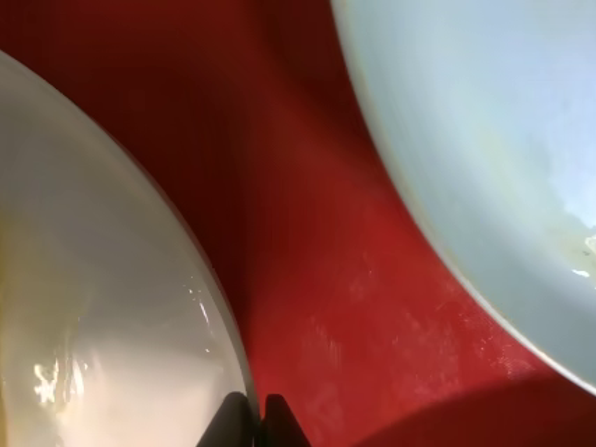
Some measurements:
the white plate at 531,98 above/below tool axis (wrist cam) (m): up by 0.062
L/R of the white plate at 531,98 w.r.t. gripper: right
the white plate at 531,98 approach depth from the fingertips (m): 0.011
